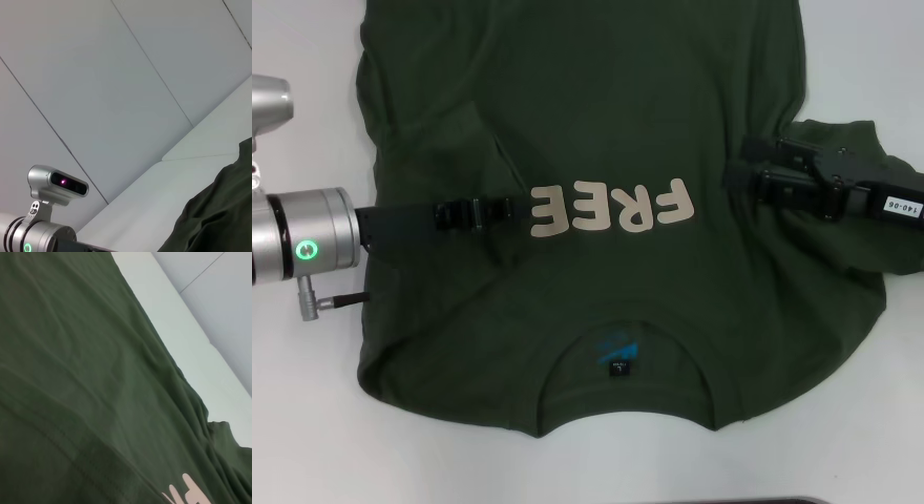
In this image, the depth of the shirt at column 46, row 352 is roughly 294 mm.
The depth of point column 34, row 315 is 318 mm.
Along the camera's viewing axis, point column 86, row 394 is 298 mm out.
In the comparison between point column 127, row 322 and point column 209, row 378, the closer to the camera is point column 127, row 322.
Point column 198, row 472 sits 354 mm from the camera.
